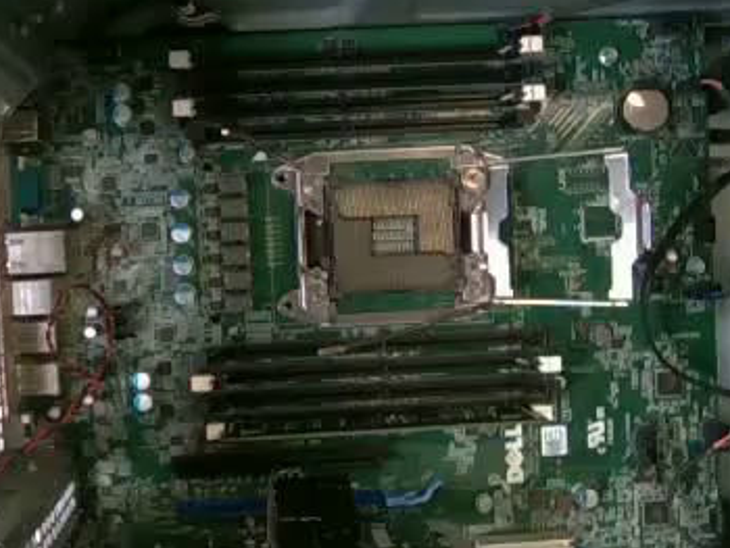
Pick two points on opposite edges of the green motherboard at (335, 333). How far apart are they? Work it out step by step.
Actual size ≈ 25.8 cm
Edges: (54, 341), (638, 325)
Size in the image = sqrt((638 - 54)^2 + (341 - 325)^2) = 584 px
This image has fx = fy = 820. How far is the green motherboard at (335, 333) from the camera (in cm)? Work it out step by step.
Distance from the camera = focal length * actual size / size in the image = 820 * 25.8 / 584 = 36.2 cm
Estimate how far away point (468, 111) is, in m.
0.358
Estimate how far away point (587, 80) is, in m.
0.361
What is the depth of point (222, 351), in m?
0.357
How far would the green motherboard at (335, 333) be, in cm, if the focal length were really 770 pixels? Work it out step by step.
Distance from the camera = focal length * actual size / size in the image = 770 * 25.8 / 584 = 34.0 cm
